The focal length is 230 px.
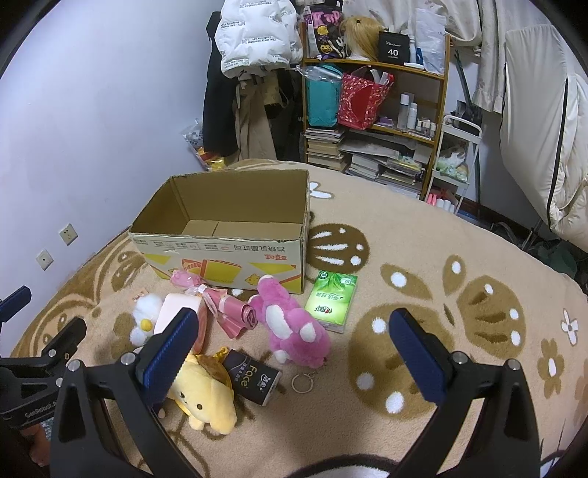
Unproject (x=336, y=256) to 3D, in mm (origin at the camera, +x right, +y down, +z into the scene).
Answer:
(67, 20, 357)

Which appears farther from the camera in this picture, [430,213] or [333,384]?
[430,213]

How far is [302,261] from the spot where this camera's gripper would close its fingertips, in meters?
0.128

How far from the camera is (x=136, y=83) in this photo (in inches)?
28.02

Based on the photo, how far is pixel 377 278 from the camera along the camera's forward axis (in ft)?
1.056

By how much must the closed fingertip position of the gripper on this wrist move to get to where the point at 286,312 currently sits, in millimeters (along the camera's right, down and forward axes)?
(-10, 38, 110)

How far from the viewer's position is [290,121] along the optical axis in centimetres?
116.7

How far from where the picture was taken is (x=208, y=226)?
40.8 cm

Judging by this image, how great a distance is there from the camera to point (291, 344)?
0.732ft

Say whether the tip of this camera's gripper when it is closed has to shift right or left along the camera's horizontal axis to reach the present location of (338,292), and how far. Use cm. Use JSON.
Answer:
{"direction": "right", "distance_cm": 5.4}

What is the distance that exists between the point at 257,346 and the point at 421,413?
0.224 metres

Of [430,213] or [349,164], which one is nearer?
[430,213]

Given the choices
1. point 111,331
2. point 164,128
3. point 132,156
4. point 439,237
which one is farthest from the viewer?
point 164,128

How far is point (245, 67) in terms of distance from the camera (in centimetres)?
70.0

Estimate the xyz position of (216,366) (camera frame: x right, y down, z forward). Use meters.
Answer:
(-0.082, 0.128, 0.202)

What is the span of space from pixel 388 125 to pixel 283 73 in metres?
0.632

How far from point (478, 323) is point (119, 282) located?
0.627 m

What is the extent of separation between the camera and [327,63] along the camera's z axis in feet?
2.724

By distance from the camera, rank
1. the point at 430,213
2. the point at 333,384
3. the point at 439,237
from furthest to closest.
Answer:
the point at 430,213
the point at 439,237
the point at 333,384

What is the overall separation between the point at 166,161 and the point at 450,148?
1.533 metres

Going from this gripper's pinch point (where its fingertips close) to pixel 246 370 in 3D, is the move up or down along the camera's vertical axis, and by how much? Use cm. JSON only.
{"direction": "down", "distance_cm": 10.4}

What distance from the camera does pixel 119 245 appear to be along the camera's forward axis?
41.4 centimetres

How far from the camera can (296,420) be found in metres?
0.195

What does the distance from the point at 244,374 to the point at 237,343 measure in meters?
0.054

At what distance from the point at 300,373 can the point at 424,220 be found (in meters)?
0.380

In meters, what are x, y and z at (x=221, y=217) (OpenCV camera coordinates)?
(-0.138, -0.049, 0.411)
